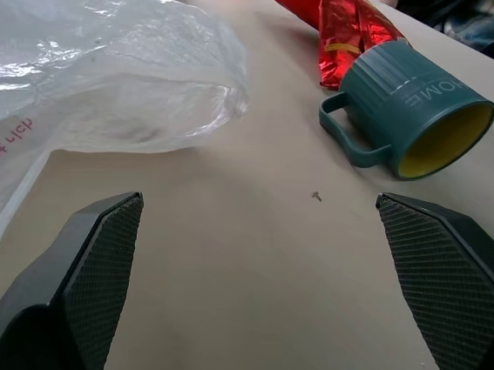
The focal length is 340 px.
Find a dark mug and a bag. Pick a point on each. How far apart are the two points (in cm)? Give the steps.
Dark mug: at (420, 118), depth ≈ 20.5 cm
Bag: at (350, 25), depth ≈ 32.4 cm
Gap across the image ≈ 11.1 cm
Depth gap = 32.4 − 20.5 = 11.9 cm
Total distance = √(gap across the image² + depth gap²) = √(11.1² + 11.9²) = 16.3 cm
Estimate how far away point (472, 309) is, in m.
0.065
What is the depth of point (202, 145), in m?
0.201
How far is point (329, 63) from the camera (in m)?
0.306
